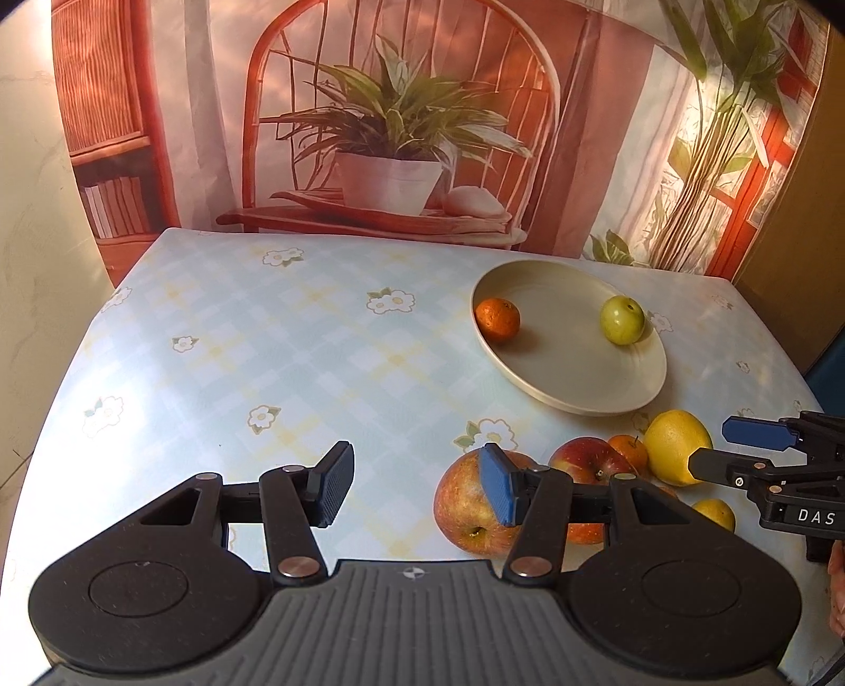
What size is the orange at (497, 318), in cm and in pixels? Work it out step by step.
Physical span ~ 3.7 cm
Endpoints: (489, 298), (507, 340)
Span in the image = sqrt((507 - 489)**2 + (340 - 298)**2) = 46 px
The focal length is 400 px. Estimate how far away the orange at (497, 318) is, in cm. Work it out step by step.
Depth = focal length * physical span / span in the image = 400 * 3.7 / 46 = 32.2 cm
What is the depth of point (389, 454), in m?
0.261
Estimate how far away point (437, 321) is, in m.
0.354
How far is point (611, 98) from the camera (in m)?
0.395
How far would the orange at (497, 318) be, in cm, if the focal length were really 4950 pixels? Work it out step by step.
Depth = focal length * physical span / span in the image = 4950 * 3.7 / 46 = 398.2 cm
